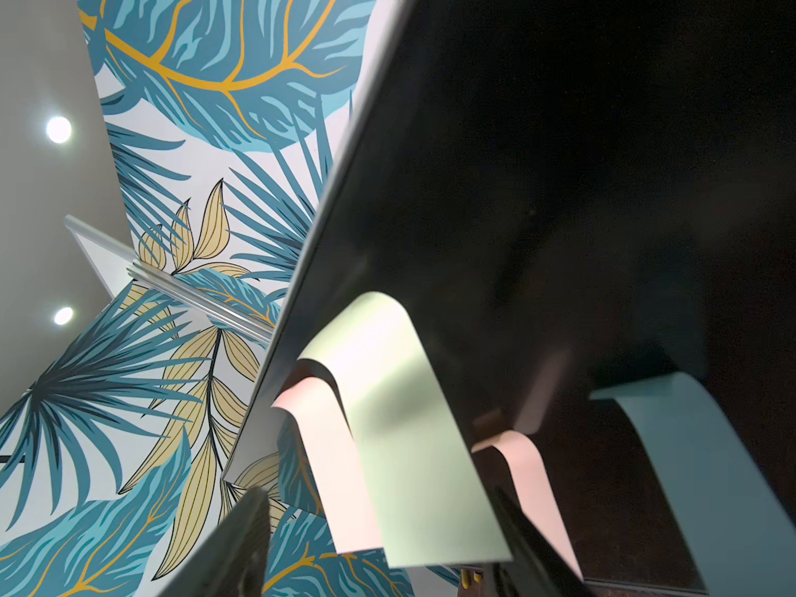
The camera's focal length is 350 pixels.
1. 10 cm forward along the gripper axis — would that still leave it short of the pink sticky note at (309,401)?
No
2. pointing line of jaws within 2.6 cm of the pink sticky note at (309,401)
No
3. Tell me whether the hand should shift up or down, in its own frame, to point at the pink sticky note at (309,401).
Down
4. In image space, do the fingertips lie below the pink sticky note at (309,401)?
Yes
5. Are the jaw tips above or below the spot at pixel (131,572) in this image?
Above
